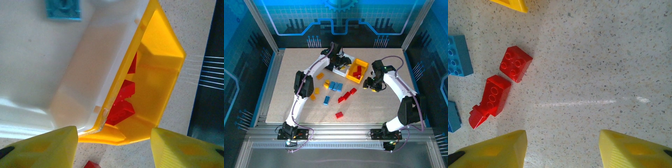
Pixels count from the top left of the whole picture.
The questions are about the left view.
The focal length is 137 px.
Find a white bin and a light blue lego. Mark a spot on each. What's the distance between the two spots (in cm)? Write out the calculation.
White bin: at (53, 70), depth ≈ 16.1 cm
Light blue lego: at (63, 8), depth ≈ 13.7 cm
Offset across the image ≈ 6.4 cm
Depth offset = 16.1 − 13.7 = 2.4 cm
Total distance = √(offset across the image² + depth offset²) = √(6.4² + 2.4²) = 6.8 cm
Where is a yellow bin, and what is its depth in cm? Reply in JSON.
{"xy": [165, 42], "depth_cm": 19.5}
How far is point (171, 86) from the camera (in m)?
0.20
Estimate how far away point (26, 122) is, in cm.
11.7
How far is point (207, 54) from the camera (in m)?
0.51
